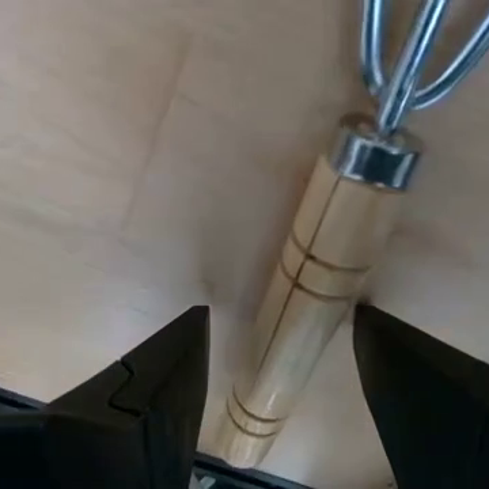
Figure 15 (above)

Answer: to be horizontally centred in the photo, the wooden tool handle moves left.
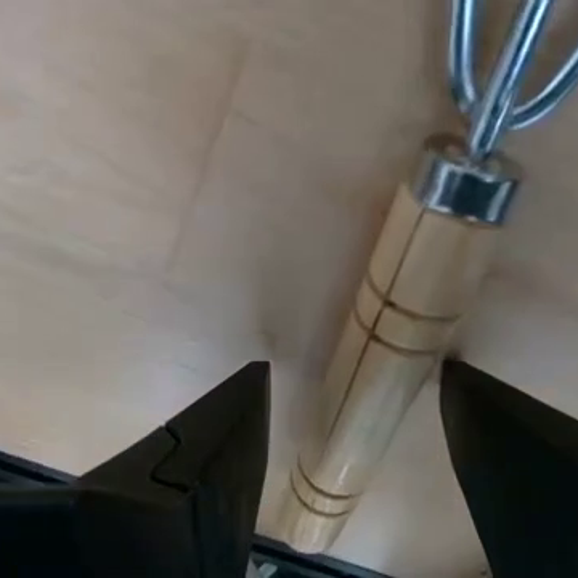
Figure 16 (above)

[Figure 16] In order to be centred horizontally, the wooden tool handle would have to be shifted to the left.
